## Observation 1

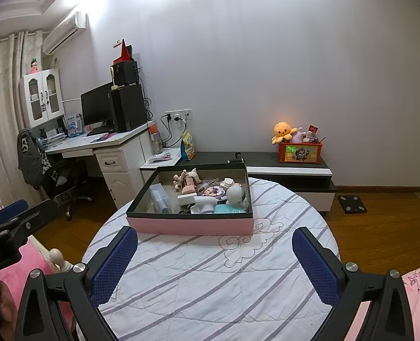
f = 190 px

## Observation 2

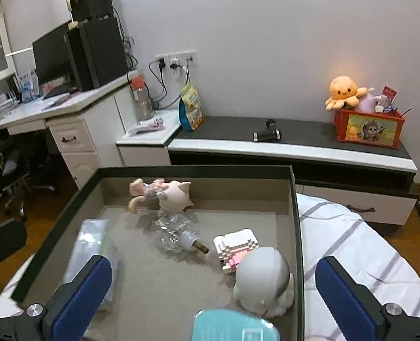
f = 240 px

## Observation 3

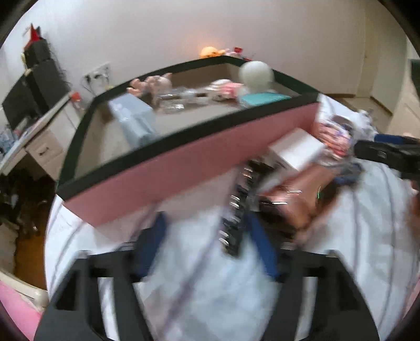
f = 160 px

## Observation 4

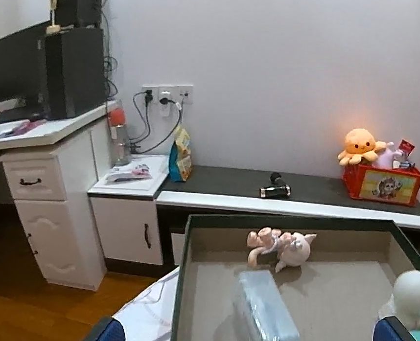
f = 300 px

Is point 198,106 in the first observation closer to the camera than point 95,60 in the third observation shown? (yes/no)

No.

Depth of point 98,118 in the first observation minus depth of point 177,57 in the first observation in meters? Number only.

0.25

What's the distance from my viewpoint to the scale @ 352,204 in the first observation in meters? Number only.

1.30

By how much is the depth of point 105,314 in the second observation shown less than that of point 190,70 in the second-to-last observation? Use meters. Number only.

0.07

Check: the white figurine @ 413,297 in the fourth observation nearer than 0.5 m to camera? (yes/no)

Yes.

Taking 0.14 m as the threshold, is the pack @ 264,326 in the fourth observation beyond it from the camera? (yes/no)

Yes.

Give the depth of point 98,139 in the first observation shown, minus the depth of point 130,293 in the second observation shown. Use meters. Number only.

1.10

